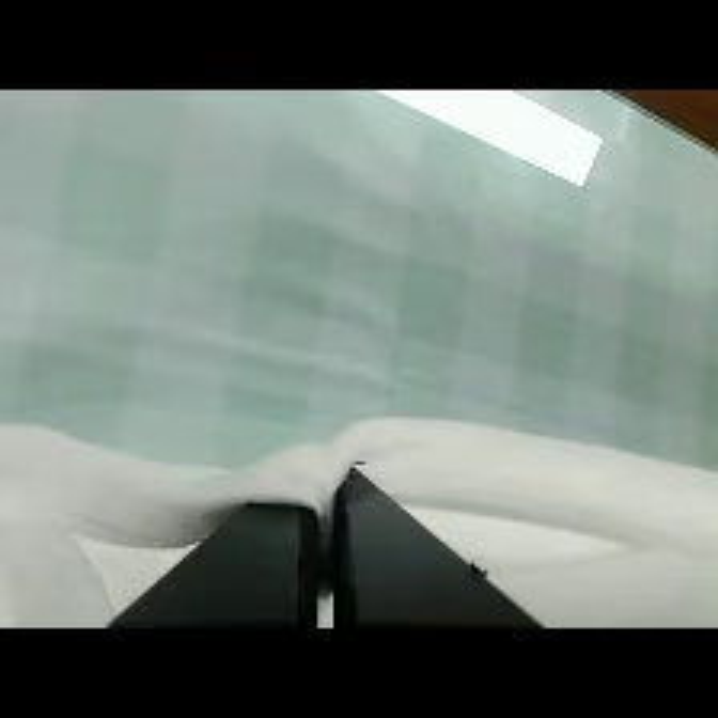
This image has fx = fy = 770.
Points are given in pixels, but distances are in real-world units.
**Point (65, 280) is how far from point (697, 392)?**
375 mm

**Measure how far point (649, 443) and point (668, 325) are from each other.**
73 mm

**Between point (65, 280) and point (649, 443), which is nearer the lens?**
Point (65, 280)

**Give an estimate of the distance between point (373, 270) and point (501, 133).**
113 mm

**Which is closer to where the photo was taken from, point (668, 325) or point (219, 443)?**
Point (219, 443)

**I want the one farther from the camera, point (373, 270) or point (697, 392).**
Point (697, 392)

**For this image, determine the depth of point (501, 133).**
402 mm

